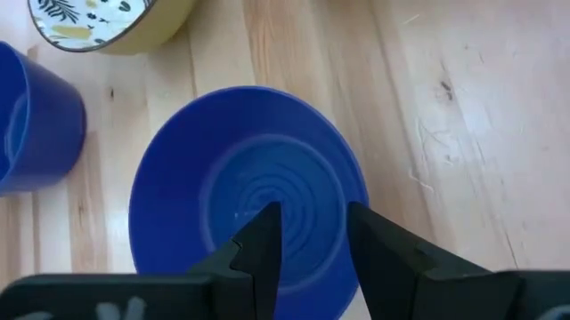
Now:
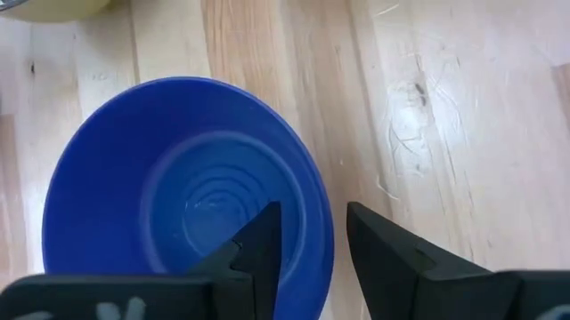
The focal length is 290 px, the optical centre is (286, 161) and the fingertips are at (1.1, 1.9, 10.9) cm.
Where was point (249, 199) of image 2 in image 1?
[294, 192]
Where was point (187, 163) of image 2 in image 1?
[239, 162]
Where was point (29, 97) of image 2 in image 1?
[109, 117]
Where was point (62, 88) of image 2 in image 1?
[135, 107]
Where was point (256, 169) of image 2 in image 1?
[299, 165]
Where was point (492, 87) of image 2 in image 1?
[517, 80]
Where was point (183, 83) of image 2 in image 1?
[237, 92]
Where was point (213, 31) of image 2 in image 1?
[257, 51]
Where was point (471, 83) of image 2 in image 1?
[495, 77]
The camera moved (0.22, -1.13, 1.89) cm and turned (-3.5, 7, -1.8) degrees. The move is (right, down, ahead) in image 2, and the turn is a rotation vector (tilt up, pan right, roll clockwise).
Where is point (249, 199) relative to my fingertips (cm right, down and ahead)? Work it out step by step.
Match in image 1: (294, 192)
Lens distortion: small
Corrected for the turn = (294, 192) rotated by (3.5, -7, 1.8) degrees = (258, 174)
Shift in y = 174 − 199 = -25 px
Pixels from centre = 174 − 161 = 13 px
Depth = (focal length × move down − pixels from centre × move ahead) ÷ shift = (290 × (-1.13) − 13 × 1.89) ÷ (-25) = (-327.7 − 24.57) ÷ (-25) = -352.27 ÷ (-25) = 14.1 cm
Right of the camera = (x − centre x) × depth ÷ focal length = (249 − 286) × 14.1 ÷ 290 = -1.8 cm
Down from the camera = (y − centre y) × depth ÷ focal length = (199 − 161) × 14.1 ÷ 290 = 1.8 cm
From the fingertips = (right, down, depth) − fingertips = (-1.8, 1.8, 14.1) − (1.1, 1.9, 10.9) = (-2.9, -0.1, 3.2) cm
Would closing now pinch that exact spot? no
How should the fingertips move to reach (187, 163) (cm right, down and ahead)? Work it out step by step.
Match in image 1: (239, 162)
Lens distortion: small
Corrected for the turn = (239, 162) rotated by (3.5, -7, 1.8) degrees = (202, 142)
Shift in y = 142 − 163 = -21 px
Pixels from centre = 142 − 161 = -19 px
Depth = (focal length × move down − pixels from centre × move ahead) ÷ shift = (290 × (-1.13) − (-19) × 1.89) ÷ (-21) = (-327.7 − (-35.91)) ÷ (-21) = -291.79 ÷ (-21) = 13.9 cm
Right of the camera = (x − centre x) × depth ÷ focal length = (187 − 286) × 13.9 ÷ 290 = -4.7 cm
Down from the camera = (y − centre y) × depth ÷ focal length = (163 − 161) × 13.9 ÷ 290 = 0.1 cm
From the fingertips = (right, down, depth) − fingertips = (-4.7, 0.1, 13.9) − (1.1, 1.9, 10.9) = (-5.8, -1.8, 3.0) cm
Would closing now pinch that exact spot? no
